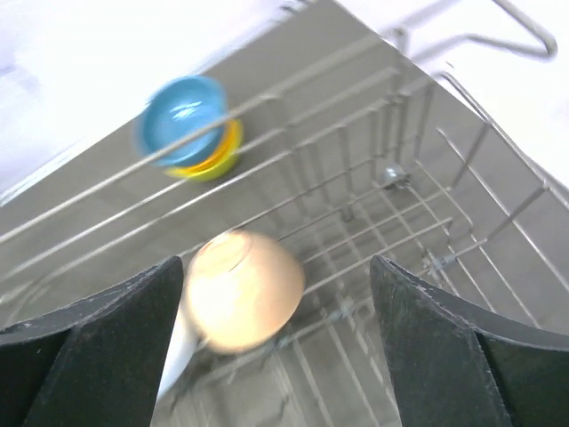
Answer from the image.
[INFO] the point at (250, 111) distance to camera: 52.4 centimetres.
[INFO] the point at (431, 363) range from camera: 9.0 centimetres.
[INFO] the point at (463, 214) depth from viewpoint: 40.1 centimetres.
[INFO] closest between the point at (260, 234) and the point at (277, 97): The point at (260, 234).
[INFO] nearest to cam (the point at (245, 206)|the point at (188, 157)): The point at (188, 157).
